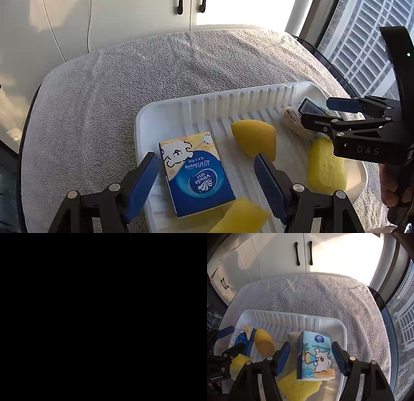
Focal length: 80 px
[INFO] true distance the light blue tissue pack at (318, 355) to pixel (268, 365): 6.2 centimeters
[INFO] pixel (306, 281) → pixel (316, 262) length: 14.3 centimeters
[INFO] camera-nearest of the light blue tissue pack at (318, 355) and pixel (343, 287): the light blue tissue pack at (318, 355)
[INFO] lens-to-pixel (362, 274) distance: 30.5 centimeters
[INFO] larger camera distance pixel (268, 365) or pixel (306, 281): pixel (306, 281)
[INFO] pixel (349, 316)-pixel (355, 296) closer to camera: pixel (349, 316)
